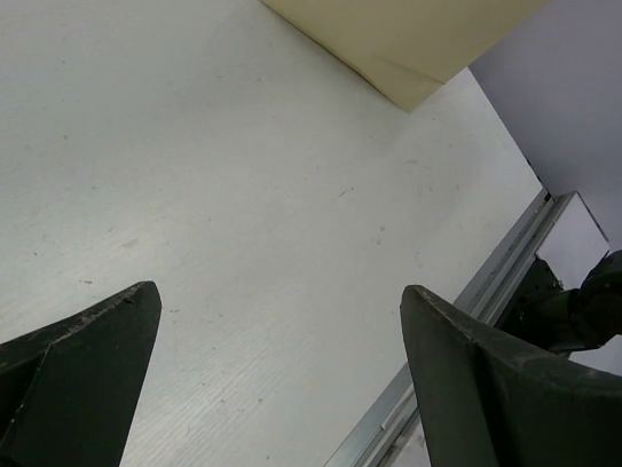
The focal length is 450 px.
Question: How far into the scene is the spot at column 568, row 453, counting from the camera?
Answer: 5.9 cm.

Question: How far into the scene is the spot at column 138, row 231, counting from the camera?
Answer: 30.0 cm.

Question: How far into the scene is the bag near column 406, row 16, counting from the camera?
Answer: 40.5 cm.

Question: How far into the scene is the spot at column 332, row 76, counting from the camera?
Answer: 46.8 cm.

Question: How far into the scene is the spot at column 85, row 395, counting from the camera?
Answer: 9.7 cm.

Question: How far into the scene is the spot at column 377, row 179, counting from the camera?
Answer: 45.6 cm.

